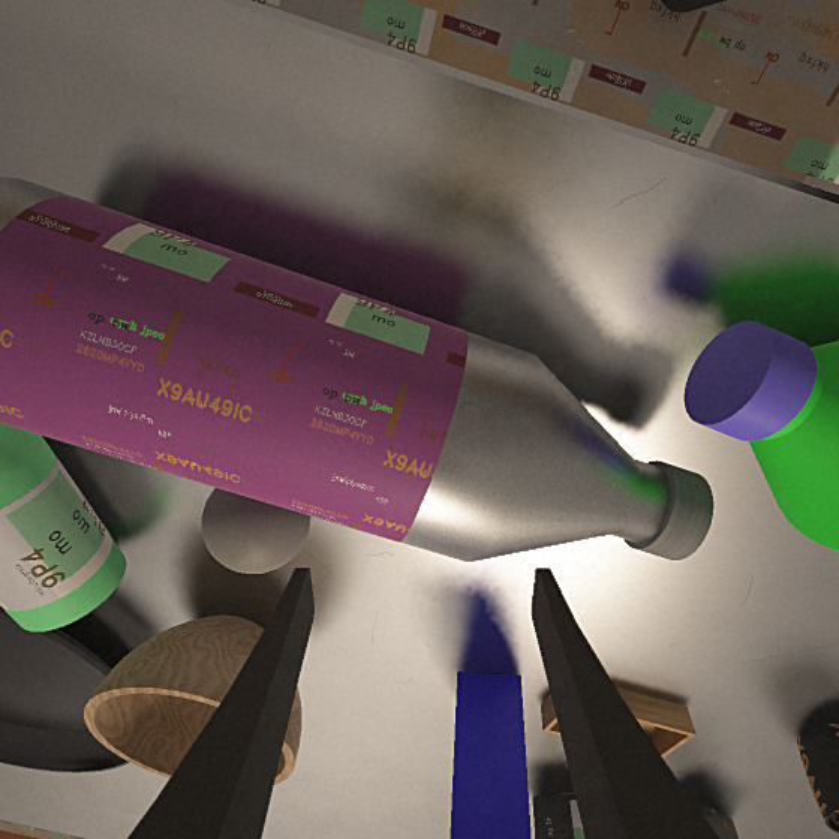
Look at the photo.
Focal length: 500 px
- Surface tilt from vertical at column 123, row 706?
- 11 degrees
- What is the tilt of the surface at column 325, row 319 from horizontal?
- 72 degrees
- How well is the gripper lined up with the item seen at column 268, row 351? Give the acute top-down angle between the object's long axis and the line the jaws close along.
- 18 degrees
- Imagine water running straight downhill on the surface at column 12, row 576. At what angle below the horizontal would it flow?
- 23 degrees
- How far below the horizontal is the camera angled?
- 55 degrees
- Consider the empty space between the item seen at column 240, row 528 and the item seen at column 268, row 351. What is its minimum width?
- 1 inch
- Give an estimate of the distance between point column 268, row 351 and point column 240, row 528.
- 4 inches
